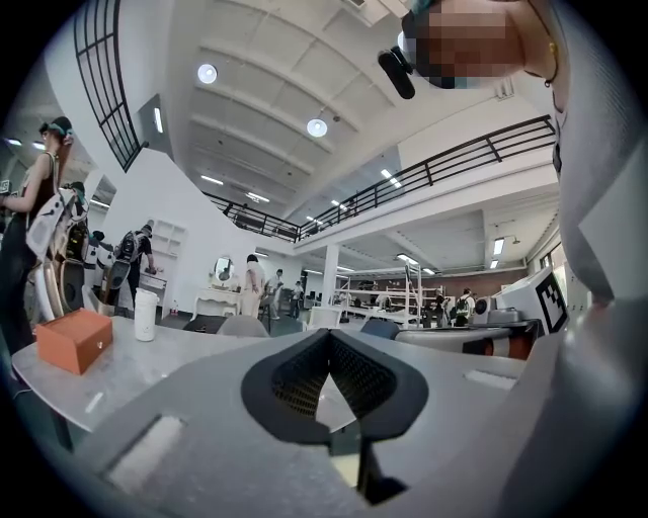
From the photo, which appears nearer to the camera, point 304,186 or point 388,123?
point 388,123

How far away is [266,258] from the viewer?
20.299ft

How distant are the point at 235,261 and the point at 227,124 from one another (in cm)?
530.1

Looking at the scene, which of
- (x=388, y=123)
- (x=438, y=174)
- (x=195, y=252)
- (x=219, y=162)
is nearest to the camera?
(x=438, y=174)

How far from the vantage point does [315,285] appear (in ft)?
25.67

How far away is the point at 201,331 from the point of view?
1032 millimetres

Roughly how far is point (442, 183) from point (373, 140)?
9.616ft

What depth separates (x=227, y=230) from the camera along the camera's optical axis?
3.35 m

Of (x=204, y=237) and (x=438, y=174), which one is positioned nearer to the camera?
(x=438, y=174)

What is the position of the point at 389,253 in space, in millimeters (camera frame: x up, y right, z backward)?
(-14, 2174, -5072)

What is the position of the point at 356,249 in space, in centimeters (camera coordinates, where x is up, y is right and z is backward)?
(12.8, 105.1, -522.7)

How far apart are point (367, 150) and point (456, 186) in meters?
3.09

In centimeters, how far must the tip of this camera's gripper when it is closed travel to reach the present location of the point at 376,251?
528.1

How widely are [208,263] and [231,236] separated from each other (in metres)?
0.87

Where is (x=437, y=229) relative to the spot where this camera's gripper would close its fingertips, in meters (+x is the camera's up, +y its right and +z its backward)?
(0.602, 2.541, -2.918)

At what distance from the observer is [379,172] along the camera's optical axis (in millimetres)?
5578

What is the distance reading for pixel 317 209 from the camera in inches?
348.24

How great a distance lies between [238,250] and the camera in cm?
350.4

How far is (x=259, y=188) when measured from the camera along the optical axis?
7588 mm

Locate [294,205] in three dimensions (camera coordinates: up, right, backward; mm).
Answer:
(2403, -1651, -7464)

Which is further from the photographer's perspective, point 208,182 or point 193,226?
point 208,182

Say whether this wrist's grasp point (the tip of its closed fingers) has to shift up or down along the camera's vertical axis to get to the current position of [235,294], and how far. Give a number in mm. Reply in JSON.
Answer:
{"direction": "down", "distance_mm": 869}

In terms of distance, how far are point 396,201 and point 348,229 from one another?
1374mm

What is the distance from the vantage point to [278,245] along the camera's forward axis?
569.1 centimetres

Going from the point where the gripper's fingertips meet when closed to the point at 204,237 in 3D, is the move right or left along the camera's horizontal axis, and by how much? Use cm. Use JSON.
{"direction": "left", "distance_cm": 282.9}

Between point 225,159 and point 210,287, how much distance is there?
231.40 inches

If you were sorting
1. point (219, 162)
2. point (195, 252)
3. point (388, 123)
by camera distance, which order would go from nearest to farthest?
point (195, 252)
point (388, 123)
point (219, 162)
